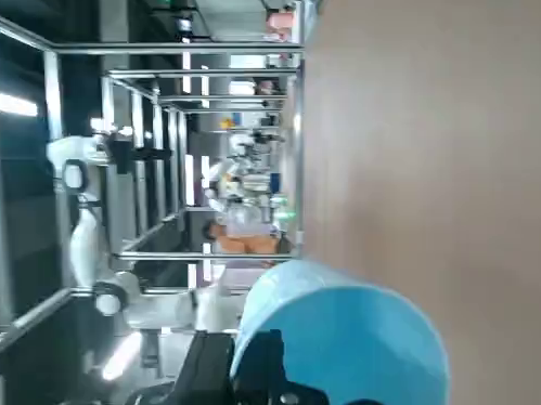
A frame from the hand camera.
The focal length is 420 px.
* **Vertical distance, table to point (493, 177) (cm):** 0.0
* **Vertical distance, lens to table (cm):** 17.2
